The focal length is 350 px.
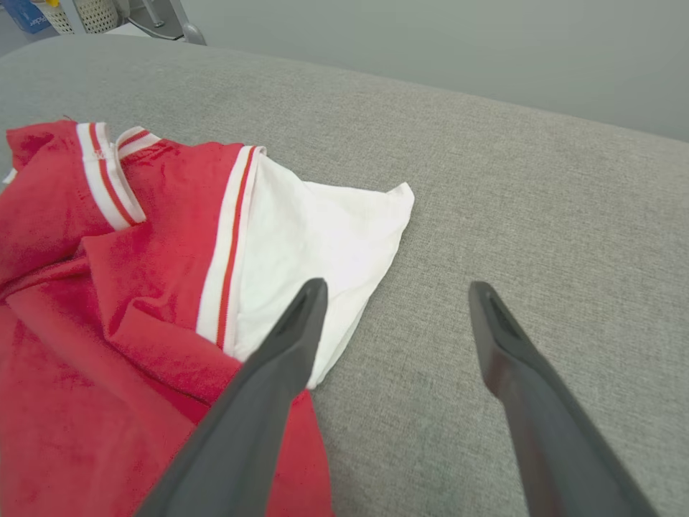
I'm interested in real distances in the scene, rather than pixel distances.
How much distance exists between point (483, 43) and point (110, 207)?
440mm

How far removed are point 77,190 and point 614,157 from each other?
33.0 cm

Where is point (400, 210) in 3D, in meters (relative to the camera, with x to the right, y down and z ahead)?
(0.032, -0.028, 0.200)

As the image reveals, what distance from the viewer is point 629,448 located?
5.35 inches

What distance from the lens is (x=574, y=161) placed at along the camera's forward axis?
0.758ft

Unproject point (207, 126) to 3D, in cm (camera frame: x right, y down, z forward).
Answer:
(-10.0, -9.7, 26.9)

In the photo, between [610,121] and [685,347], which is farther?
[610,121]

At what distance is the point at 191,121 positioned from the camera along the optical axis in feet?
0.90

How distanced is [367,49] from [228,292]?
1.510ft

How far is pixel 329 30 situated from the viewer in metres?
0.51

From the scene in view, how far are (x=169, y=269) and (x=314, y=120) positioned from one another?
0.15 meters

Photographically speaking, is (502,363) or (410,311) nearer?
(502,363)

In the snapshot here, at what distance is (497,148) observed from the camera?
0.785 ft

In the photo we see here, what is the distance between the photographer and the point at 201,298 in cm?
18.3

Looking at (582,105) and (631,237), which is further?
(582,105)

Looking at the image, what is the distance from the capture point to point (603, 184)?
0.22 m

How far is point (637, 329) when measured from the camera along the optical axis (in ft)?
0.53

